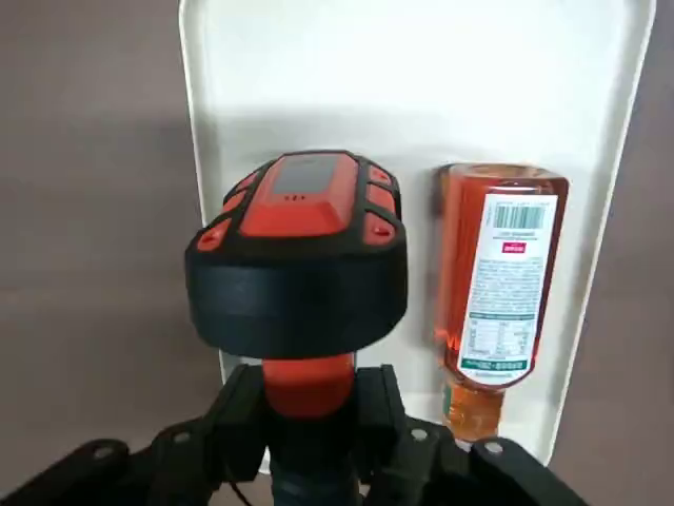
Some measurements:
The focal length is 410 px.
what is distance between the tray at [411, 96] and the point at [181, 244]
Use inches. Reply in plain English.
It comes to 7.3 inches.

Which of the point at [181, 244] and the tray at [411, 96] is the camera farther from? Reply in plain English.
My answer is the point at [181, 244].

From where this photo was taken, how far away is the point at [437, 24]? Use inches. Reply in plain English.
9.2 inches or so.

camera to the point at [458, 192] distance pls
Use inches. Reply in plain English.
Its depth is about 9.0 inches.

From this vantage point, how far off is the point at [641, 73]? Use inches. Reply in plain English.
Its depth is about 9.4 inches.

Which is closer to the camera if you compare the point at [522, 236] and the point at [623, 267]? Reply in plain English.
The point at [522, 236] sits closer.

